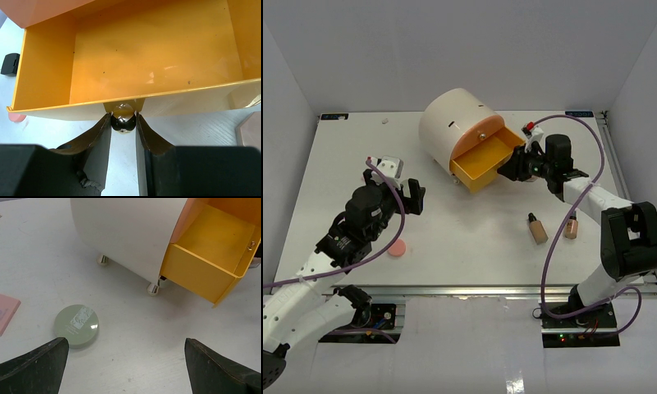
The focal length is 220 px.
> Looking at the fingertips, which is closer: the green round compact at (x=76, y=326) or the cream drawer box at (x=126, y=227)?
The cream drawer box, it's closer.
